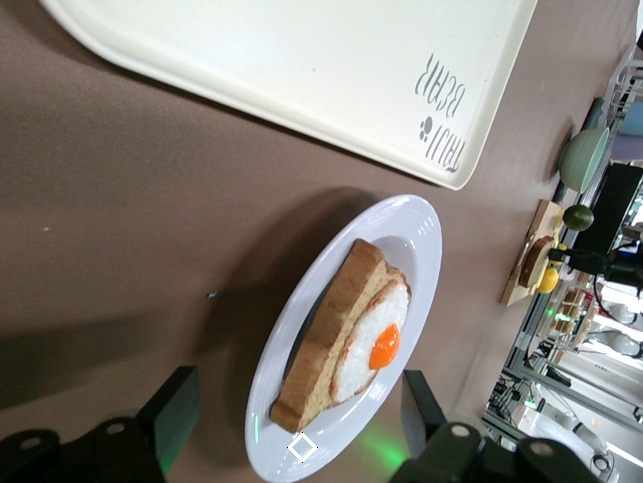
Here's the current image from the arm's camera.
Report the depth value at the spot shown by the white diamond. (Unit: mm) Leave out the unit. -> 274
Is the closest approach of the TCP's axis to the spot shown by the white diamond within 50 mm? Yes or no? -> no
